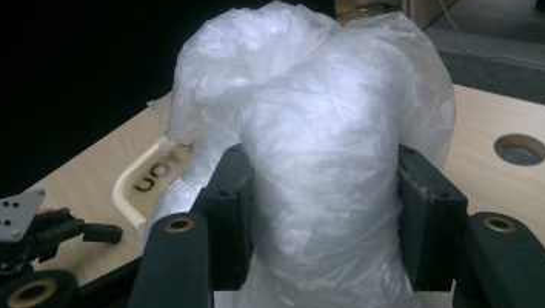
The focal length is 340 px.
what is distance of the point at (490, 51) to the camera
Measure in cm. 149.3
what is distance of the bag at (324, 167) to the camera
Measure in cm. 8.5
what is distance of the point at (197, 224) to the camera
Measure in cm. 6.9
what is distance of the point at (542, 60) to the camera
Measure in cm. 136.6
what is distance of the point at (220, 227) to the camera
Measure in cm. 7.6
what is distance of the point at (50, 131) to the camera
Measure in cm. 97.3
